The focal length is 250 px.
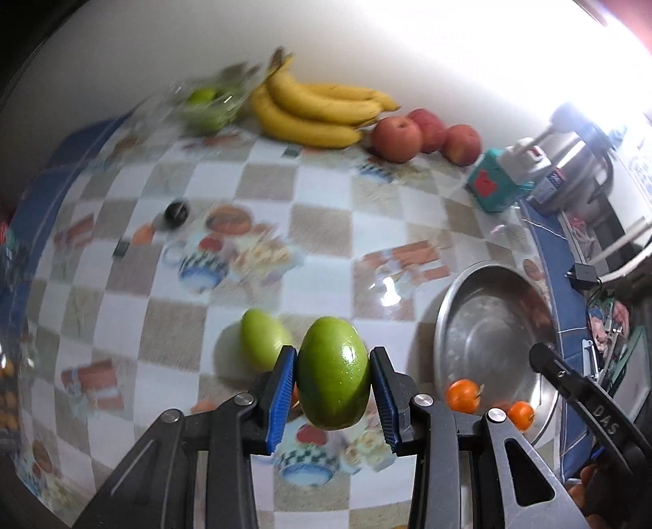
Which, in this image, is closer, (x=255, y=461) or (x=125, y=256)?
(x=255, y=461)

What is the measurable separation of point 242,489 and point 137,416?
20.5 cm

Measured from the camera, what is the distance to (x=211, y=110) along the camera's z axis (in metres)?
0.260

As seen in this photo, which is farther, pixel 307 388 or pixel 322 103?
pixel 322 103

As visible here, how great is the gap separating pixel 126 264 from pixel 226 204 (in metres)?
0.134

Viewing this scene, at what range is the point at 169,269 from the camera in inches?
8.41

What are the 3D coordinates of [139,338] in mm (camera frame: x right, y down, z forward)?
(-180, 49, 183)

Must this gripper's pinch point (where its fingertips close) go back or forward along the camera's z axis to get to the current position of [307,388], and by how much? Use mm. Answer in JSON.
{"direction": "back", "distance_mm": 26}

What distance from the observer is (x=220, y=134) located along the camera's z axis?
0.299 m

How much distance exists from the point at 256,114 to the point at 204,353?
311 mm

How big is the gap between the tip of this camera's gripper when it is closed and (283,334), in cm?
6.7

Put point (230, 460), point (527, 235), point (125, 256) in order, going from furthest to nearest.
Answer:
1. point (527, 235)
2. point (125, 256)
3. point (230, 460)

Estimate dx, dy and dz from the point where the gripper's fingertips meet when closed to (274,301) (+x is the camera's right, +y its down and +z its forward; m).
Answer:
(-0.050, -0.021, 0.093)

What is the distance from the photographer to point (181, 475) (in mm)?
45

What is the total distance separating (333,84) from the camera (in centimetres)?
28.5

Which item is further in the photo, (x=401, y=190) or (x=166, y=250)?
(x=401, y=190)

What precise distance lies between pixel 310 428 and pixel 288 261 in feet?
0.509

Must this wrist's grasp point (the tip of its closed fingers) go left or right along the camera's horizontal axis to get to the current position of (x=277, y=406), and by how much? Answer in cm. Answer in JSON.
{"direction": "left", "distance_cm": 1.7}

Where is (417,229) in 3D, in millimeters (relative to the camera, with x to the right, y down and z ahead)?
(107, -70, 288)

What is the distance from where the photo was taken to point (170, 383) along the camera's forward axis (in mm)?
176

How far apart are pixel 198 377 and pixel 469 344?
0.276 metres

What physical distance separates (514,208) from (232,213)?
0.483 m

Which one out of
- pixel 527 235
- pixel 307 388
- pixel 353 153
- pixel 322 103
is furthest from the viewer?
pixel 527 235

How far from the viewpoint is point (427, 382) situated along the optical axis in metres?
0.220

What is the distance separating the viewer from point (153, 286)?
204 mm

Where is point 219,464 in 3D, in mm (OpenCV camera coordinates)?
(-28, 45, 47)

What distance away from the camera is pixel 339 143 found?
1.000 ft
